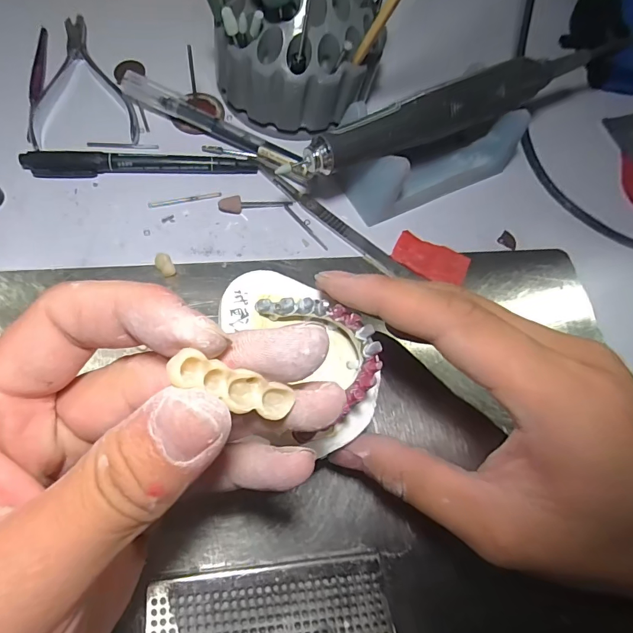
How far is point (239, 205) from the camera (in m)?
0.246
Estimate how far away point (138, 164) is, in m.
0.247
